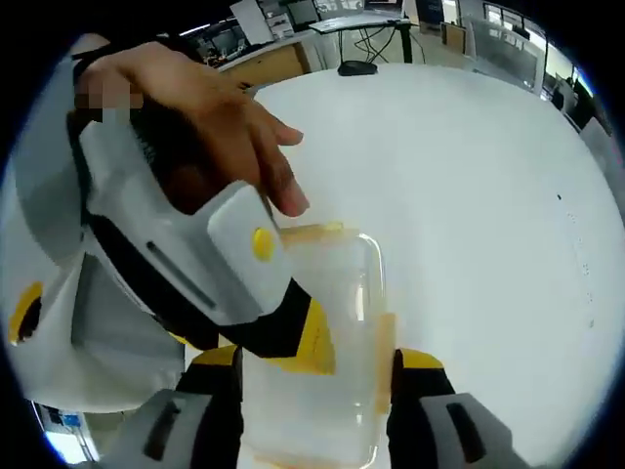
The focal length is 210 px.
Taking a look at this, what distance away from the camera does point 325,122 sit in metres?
0.297

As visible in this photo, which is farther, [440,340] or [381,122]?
[381,122]

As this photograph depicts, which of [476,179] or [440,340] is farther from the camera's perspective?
[476,179]

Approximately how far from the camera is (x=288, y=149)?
11.55 inches

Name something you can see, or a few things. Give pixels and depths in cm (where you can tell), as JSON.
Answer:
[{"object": "white table", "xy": [469, 194], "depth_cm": 18.4}, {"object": "clear plastic yellow-latched container", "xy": [342, 411]}]

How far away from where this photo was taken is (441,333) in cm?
14.8

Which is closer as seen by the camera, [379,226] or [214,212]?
[214,212]

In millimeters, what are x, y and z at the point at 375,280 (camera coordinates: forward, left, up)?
(185, -58, -30)

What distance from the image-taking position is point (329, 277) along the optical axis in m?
0.200

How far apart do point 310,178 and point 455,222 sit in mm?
183

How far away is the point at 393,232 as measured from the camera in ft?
0.648

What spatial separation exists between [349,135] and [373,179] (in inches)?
3.79

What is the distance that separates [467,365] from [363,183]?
0.745ft

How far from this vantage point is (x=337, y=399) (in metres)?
0.152

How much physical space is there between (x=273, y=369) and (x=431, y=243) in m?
0.201

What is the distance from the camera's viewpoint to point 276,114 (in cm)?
35.5

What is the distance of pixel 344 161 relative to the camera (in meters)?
0.250

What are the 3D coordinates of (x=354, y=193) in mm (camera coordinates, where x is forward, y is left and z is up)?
(227, -46, 63)
